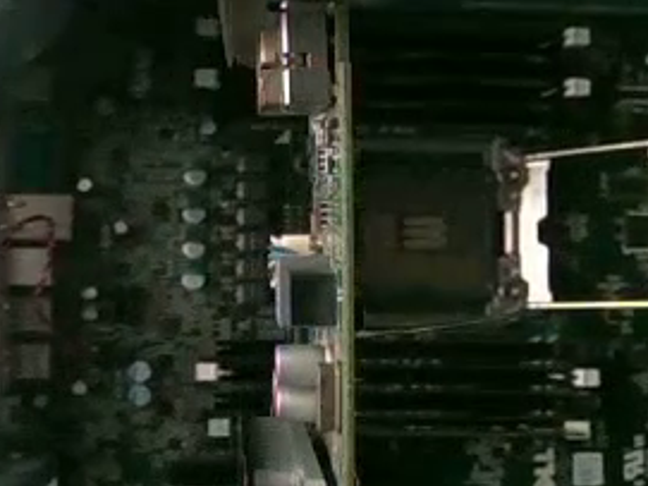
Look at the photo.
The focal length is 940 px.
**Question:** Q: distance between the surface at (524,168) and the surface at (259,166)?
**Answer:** 0.107 metres

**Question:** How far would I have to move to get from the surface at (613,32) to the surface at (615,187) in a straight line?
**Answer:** Somewhere around 0.065 metres.

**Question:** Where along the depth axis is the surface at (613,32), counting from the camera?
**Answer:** 0.402 metres from the camera.

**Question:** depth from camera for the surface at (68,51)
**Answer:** 0.377 metres from the camera.

